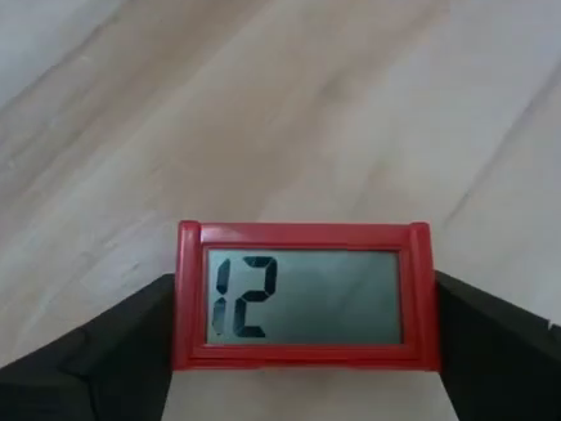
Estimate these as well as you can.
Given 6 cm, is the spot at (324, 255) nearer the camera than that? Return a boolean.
false

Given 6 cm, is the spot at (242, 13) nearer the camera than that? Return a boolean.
false

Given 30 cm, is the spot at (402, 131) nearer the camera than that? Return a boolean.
true

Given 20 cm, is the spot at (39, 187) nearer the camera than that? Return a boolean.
true

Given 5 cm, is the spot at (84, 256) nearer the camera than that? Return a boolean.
false

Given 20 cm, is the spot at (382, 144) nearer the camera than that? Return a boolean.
true

